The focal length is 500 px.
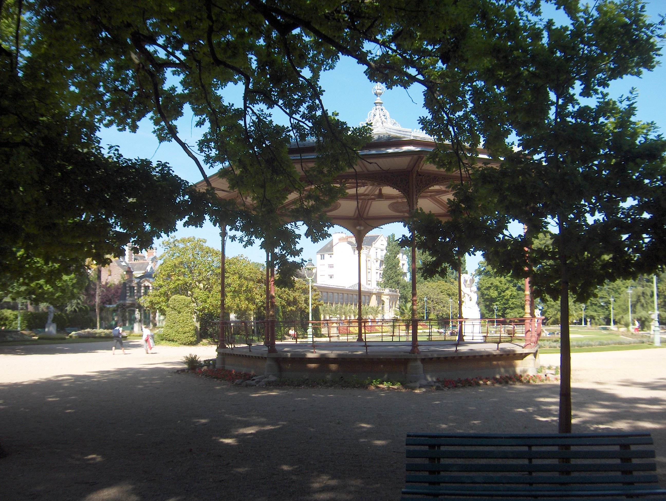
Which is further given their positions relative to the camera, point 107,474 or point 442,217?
point 442,217

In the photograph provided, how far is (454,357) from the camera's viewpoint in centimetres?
1483

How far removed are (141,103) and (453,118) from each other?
6249 mm

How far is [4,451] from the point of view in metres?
7.55

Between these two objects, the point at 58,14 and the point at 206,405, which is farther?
the point at 206,405

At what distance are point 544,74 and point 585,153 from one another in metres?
1.10

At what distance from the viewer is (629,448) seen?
4.64 m

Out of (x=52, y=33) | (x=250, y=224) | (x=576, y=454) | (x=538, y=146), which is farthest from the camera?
(x=250, y=224)

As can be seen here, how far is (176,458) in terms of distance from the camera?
7.34 metres

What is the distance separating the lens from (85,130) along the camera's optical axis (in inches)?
350

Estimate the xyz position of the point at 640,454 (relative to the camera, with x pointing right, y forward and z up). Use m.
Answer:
(2.71, 4.41, -1.81)

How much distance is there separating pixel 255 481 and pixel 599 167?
573cm

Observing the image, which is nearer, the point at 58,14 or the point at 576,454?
the point at 576,454

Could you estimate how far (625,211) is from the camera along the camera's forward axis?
235 inches

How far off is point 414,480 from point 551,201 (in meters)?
3.66

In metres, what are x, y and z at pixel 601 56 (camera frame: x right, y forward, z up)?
(3.34, 6.20, 2.41)

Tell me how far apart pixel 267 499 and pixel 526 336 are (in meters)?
12.8

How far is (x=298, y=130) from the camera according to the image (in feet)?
32.7

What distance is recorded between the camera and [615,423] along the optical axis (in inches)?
372

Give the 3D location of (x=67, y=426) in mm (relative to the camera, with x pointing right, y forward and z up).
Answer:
(-5158, 9695, -3428)

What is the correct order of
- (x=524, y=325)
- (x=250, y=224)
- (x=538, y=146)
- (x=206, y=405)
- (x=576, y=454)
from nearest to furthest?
(x=576, y=454)
(x=538, y=146)
(x=250, y=224)
(x=206, y=405)
(x=524, y=325)

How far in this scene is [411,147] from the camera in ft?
46.8

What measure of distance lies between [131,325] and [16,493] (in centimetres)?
6192
